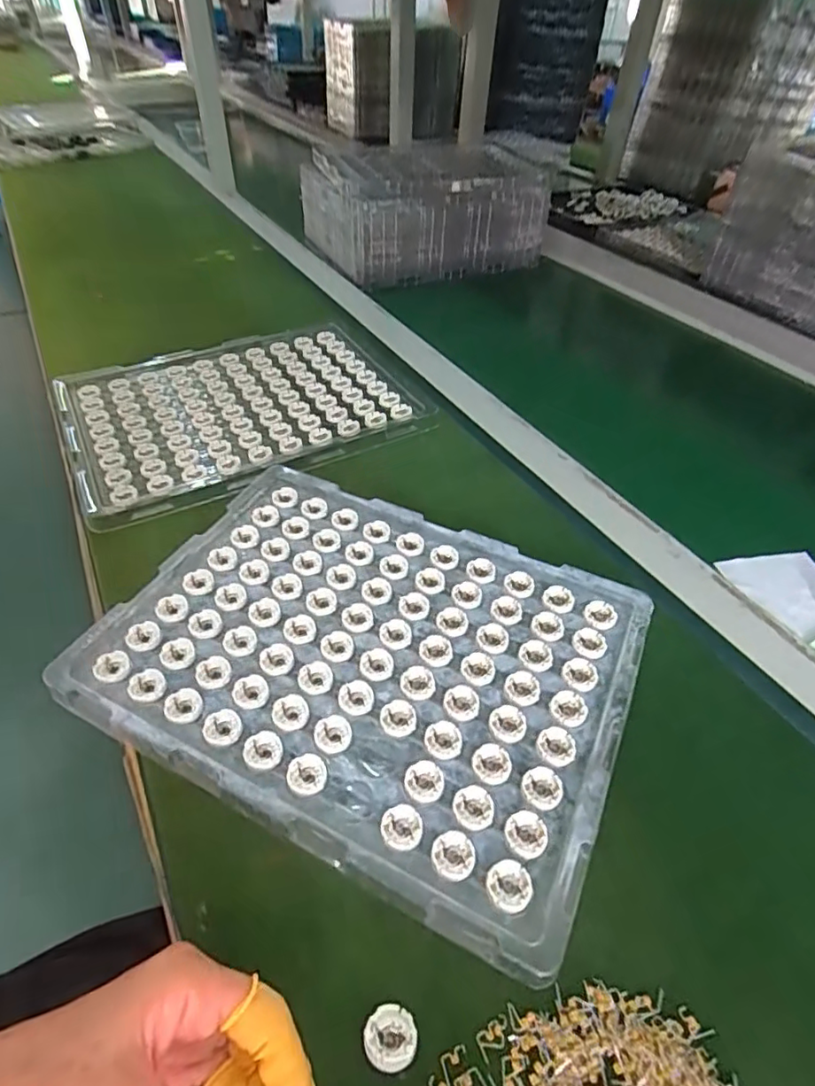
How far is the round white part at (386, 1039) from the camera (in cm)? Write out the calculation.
Endpoints: (390, 1003), (390, 1075)
Physical size ≈ 3.2 cm
Size in the image = 1075 - 1003 = 72 px
Focal length ≈ 560 px
Depth = focal length × physical size / size in the image = 560 × 3.2 / 72 = 24.9 cm
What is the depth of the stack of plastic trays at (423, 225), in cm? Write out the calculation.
Endpoints: (303, 222), (550, 203)
Physical size ≈ 43.2 cm
Size in the image = √((550 - 303)² + (222 - 203)²) = 248 px
Depth = focal length × physical size / size in the image = 560 × 43.2 / 248 = 97.5 cm
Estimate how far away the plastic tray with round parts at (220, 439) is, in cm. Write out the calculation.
Endpoints: (77, 499), (433, 409)
Physical size ≈ 39.4 cm
Size in the image = √((433 - 77)² + (499 - 409)²) = 367 px
Depth = focal length × physical size / size in the image = 560 × 39.4 / 367 = 60.1 cm
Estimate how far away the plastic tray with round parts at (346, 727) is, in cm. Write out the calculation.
Endpoints: (45, 669), (556, 978)
Physical size ≈ 41.3 cm
Size in the image = √((556 - 45)² + (978 - 669)²) = 597 px
Depth = focal length × physical size / size in the image = 560 × 41.3 / 597 = 38.7 cm
